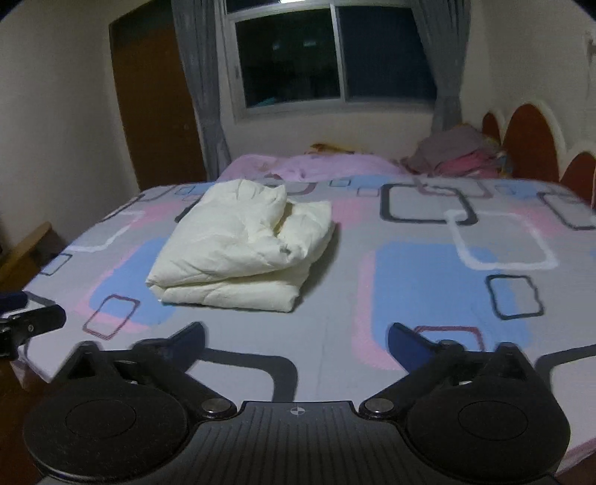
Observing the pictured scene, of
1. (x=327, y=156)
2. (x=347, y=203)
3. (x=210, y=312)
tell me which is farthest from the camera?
(x=327, y=156)

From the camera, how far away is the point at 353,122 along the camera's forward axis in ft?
6.58

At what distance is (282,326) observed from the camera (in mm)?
341

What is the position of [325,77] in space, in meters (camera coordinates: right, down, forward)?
(0.209, -1.423, 1.879)

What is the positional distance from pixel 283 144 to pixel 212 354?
2126 millimetres

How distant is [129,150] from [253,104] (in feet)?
4.49

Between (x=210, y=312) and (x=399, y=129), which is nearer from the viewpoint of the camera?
(x=210, y=312)

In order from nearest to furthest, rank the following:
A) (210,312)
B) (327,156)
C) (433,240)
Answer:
(210,312), (433,240), (327,156)

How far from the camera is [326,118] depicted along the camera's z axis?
202.2cm

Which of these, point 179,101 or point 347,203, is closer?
point 347,203

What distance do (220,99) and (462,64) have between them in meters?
2.00

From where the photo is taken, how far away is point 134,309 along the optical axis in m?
0.39

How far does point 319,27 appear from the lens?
1.64 meters

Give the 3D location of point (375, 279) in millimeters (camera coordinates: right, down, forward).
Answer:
(112, 32, 401)

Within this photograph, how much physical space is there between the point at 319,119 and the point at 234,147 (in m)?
0.75

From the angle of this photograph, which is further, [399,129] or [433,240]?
[399,129]

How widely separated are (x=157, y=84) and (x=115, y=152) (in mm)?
831

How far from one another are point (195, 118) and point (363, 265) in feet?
7.42

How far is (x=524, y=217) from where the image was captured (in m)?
0.52

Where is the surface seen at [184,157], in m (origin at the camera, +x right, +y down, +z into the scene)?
(-1.041, -0.904, 2.258)

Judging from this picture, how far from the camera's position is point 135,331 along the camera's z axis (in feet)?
1.14

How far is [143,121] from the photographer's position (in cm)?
211.5

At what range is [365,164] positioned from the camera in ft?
3.48
